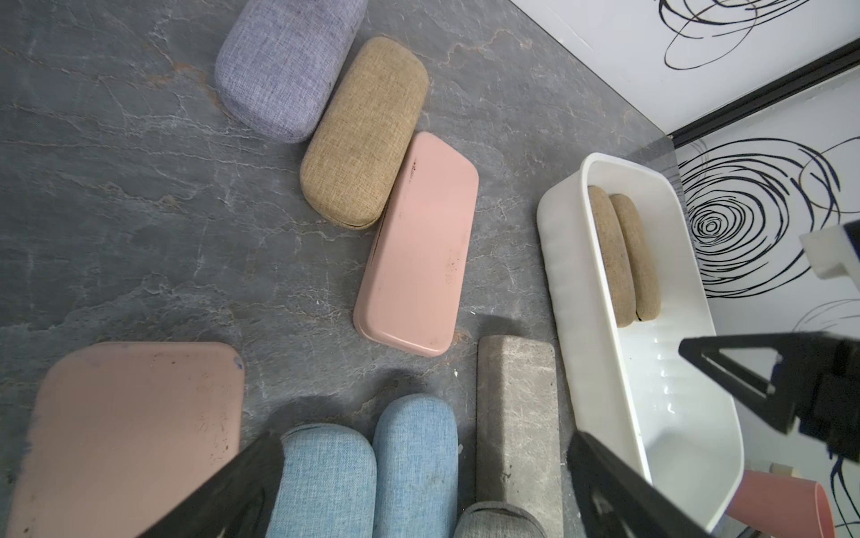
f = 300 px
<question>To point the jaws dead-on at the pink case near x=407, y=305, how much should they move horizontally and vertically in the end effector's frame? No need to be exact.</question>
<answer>left: 1 cm, then down: 2 cm</answer>
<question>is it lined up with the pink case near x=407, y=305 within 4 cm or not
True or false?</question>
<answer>true</answer>
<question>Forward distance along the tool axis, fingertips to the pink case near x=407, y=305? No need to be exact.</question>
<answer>approximately 11 cm</answer>
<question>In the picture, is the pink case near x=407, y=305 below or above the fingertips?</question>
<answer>above</answer>
